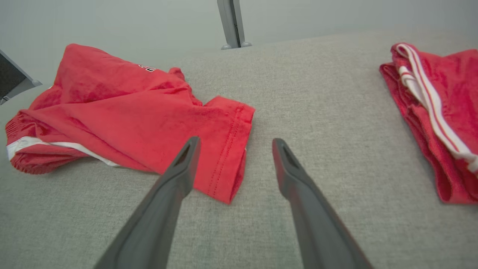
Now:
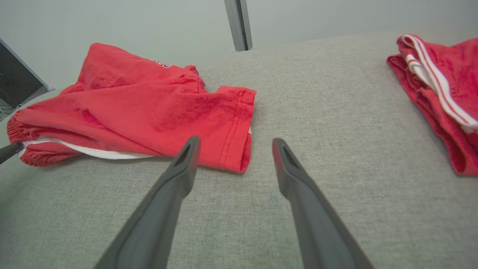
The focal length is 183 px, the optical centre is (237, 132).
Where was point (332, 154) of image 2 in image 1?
[317, 175]
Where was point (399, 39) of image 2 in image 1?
[393, 48]
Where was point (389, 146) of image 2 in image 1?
[375, 168]
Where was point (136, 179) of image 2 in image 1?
[115, 198]
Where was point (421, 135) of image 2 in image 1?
[409, 156]
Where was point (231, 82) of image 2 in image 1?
[217, 88]
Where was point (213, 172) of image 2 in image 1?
[194, 193]
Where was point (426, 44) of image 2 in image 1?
[421, 54]
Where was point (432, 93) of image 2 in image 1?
[423, 111]
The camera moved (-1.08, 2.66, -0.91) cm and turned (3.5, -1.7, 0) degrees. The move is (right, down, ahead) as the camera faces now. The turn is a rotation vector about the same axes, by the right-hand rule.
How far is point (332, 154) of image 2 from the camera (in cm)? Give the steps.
Same point in image 1: (317, 175)
Lens distortion: small
With the camera's turn undone = (317, 175) rotated by (-3.5, 1.7, 0) degrees = (325, 188)
Disparity in y = 188 - 154 = 34 px
Pixels from centre = 188 - 132 = 56 px
Depth = (focal length × move down - pixels from centre × move ahead) / disparity = (183 × 2.66 - 56 × (-0.91)) / 34 = (486.78 - (-50.96)) / 34 = 537.74 / 34 = 15.8 cm
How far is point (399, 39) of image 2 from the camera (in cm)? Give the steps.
Same point in image 1: (393, 48)
Lens distortion: too large to triangulate
Estimated depth ≈ 20.6 cm
